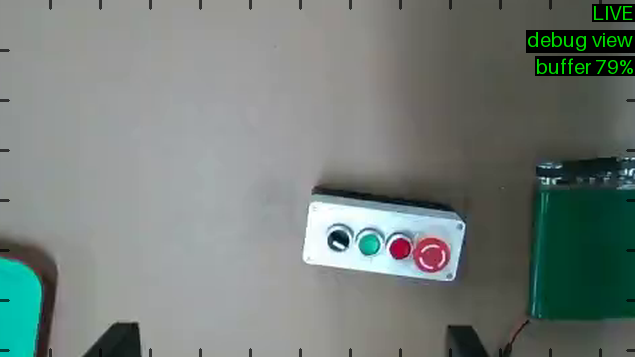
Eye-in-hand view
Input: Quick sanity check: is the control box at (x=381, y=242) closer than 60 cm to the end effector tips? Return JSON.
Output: {"estimate": true}
